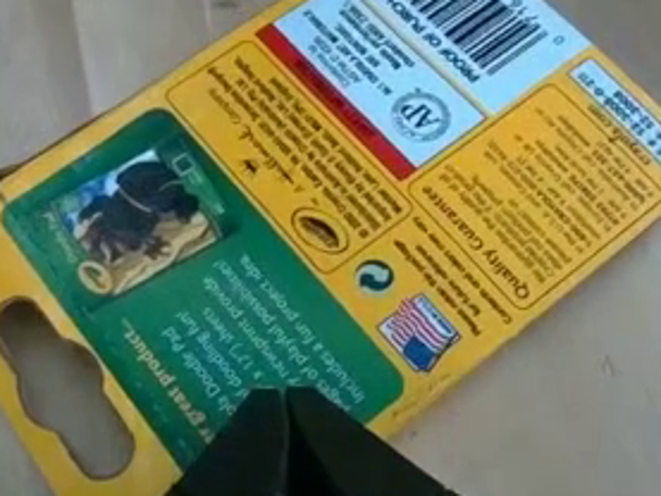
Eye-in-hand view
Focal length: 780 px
1. Distance of the point at x=309, y=342 relative to the point at x=554, y=301 in meters? Return JSON.
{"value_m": 0.035}
2. What is the true 3D distance from the point at x=375, y=213 to the point at x=535, y=89 in meters? Return JSON.
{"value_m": 0.033}
3. Give the depth of the point at x=447, y=168 relative to the camera. Answer in meters. Return JSON.
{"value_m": 0.115}
4. Which of these is closer to the viewer: the point at x=309, y=342 or the point at x=535, y=89? Return JSON.
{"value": "point at x=309, y=342"}
5. How far back from the lens is the point at x=554, y=301 in meters? Return JSON.
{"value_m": 0.112}
6. How far do you reckon the point at x=27, y=456 is from the point at x=447, y=168 in meters? Return JSON.
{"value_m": 0.071}
7. Does the point at x=375, y=213 fall at a range of less than 0.07 m from the camera? Return JSON.
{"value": false}
8. Between the point at x=27, y=456 and the point at x=652, y=146, which is further from where the shot was taken? Return JSON.
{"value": "point at x=652, y=146"}
